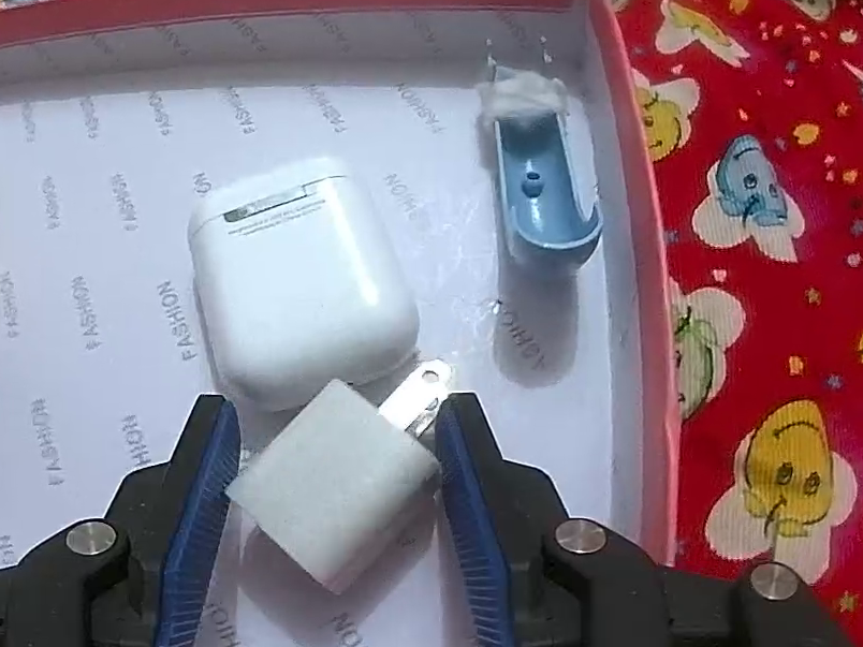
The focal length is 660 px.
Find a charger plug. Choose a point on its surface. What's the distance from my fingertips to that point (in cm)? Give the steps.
Where the fingertips would meet: pixel (346, 425), depth ≈ 12.9 cm
Charger plug: pixel (341, 489), depth ≈ 10.4 cm
Ahead = object depth - fingertip depth = 10.4 - 12.9 = -2.5 cm
Right of the fingertips ≈ -0.1 cm
Down from the fingertips ≈ 0.4 cm
Total distance = sqrt(ahead^2 + right^2 + down^2) = sqrt((-2.5)^2 + (-0.1)^2 + 0.4^2) = 2.5 cm
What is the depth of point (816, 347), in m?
0.12
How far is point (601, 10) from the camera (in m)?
0.15
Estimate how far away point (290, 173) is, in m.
0.15
